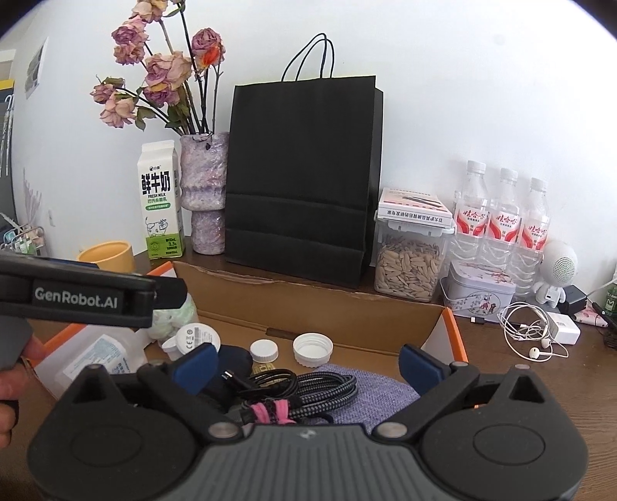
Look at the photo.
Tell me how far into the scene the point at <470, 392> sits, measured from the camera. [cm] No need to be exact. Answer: About 7 cm
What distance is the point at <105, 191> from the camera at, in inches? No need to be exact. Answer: About 31 in
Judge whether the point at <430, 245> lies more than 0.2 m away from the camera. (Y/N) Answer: Y
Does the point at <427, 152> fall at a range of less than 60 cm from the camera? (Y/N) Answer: Y
